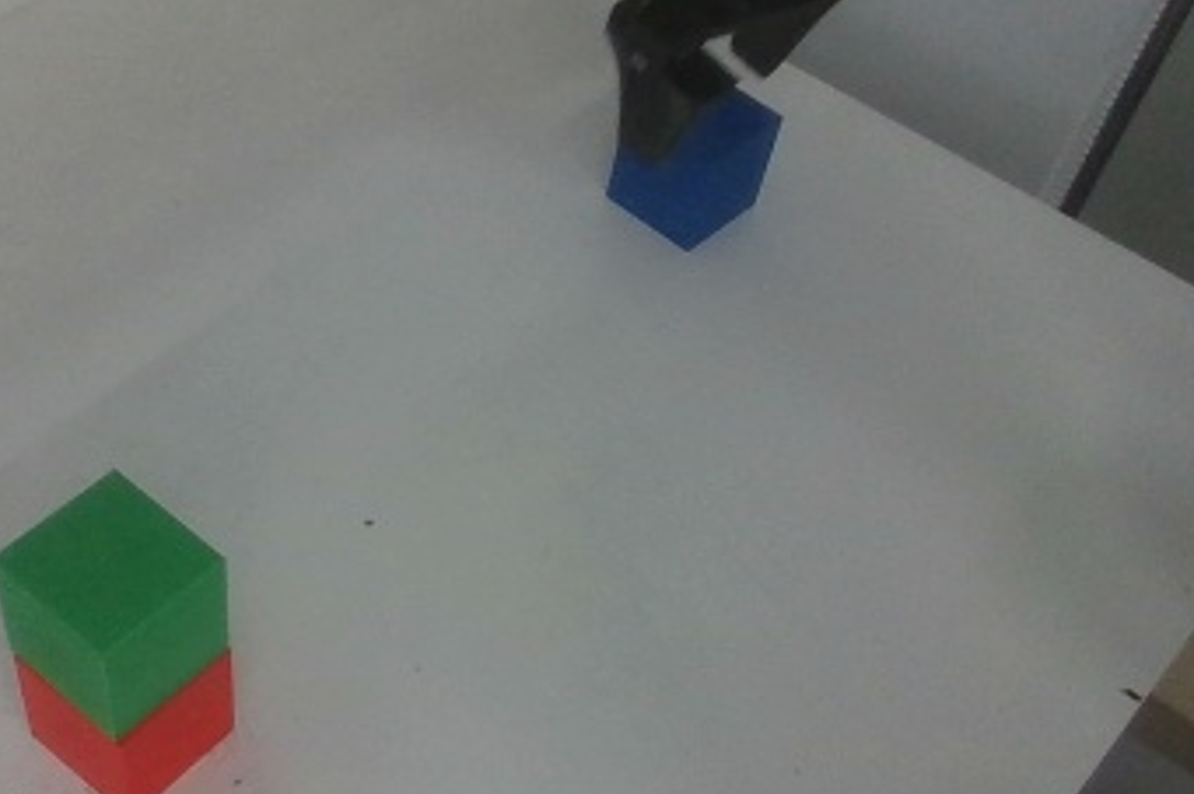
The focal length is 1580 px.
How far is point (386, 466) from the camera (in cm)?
62.9
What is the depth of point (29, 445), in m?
0.629
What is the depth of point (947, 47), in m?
0.882
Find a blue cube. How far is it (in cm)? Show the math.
Pixel: (684, 194)
Edges: (630, 212), (776, 136)
Span in pixels = sqrt((776 - 630)^2 + (212 - 136)^2) = 165 px
Physical span ≈ 7.1 cm
Depth = focal length * physical span / span in pixels = 1580 * 7.1 / 165 = 68.0 cm
